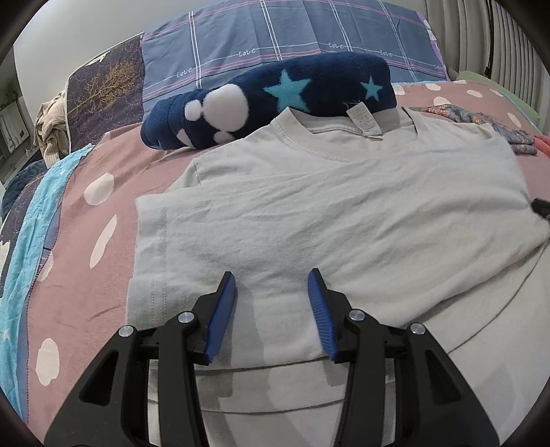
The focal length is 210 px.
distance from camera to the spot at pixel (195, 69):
59.8 cm
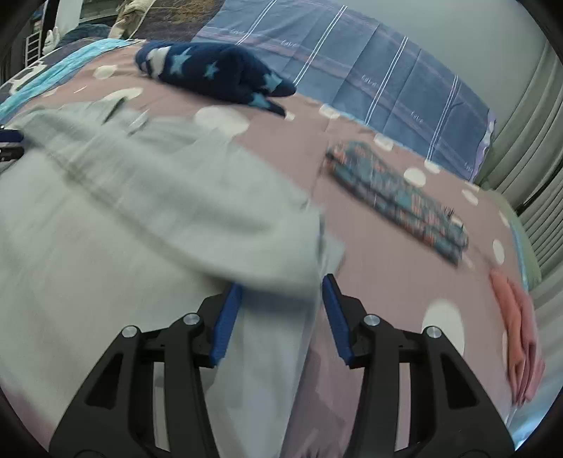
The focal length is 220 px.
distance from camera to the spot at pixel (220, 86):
24.7 cm
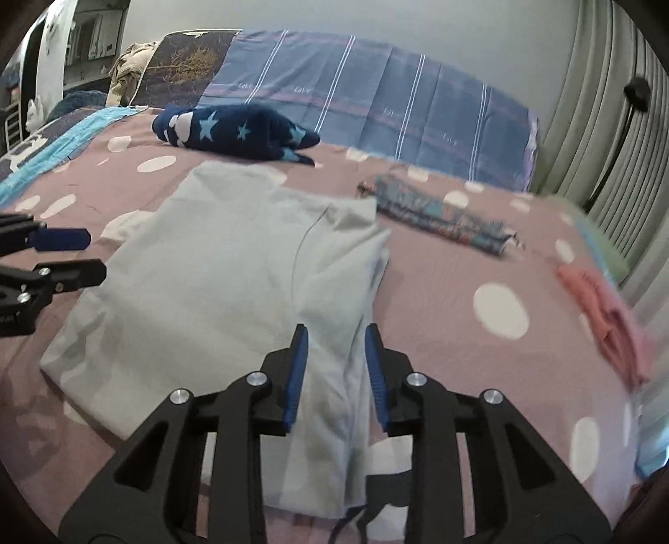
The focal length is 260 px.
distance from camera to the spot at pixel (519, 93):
85.9 cm
